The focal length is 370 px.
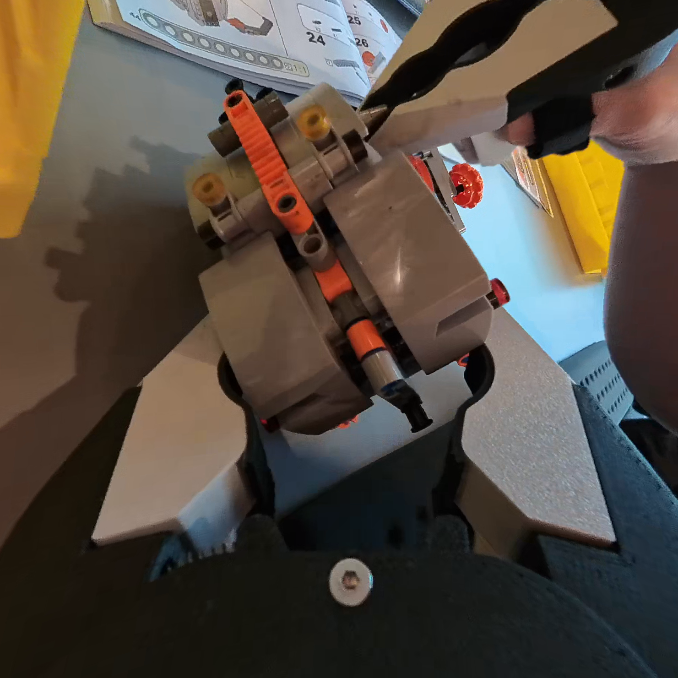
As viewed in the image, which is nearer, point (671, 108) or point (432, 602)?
point (432, 602)

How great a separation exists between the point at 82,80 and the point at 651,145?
248 mm

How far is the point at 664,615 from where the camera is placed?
0.049 meters

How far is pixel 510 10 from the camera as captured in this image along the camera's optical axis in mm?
139

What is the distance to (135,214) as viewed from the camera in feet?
0.480

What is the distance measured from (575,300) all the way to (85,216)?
23.27 inches

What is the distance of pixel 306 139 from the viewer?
0.098 m

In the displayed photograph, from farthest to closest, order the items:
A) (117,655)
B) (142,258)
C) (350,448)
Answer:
(350,448), (142,258), (117,655)

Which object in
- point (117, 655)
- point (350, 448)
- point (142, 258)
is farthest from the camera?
point (350, 448)

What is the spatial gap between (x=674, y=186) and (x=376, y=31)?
25.7 cm

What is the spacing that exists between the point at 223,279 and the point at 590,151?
70.7cm

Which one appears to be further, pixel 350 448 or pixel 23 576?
pixel 350 448

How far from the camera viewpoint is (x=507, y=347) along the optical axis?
0.319 ft

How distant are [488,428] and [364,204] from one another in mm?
60

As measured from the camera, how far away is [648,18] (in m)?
0.113

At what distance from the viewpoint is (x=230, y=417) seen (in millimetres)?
82

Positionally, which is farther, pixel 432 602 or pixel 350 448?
pixel 350 448

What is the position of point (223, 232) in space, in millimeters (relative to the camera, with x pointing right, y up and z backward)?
(-30, 28, -97)

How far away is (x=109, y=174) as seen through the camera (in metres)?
0.144

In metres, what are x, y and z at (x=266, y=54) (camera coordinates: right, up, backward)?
(-0.041, 0.162, -0.206)

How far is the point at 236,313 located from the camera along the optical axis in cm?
9.5

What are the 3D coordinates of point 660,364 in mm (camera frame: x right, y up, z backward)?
(260, -19, -282)

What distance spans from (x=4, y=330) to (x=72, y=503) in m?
0.076
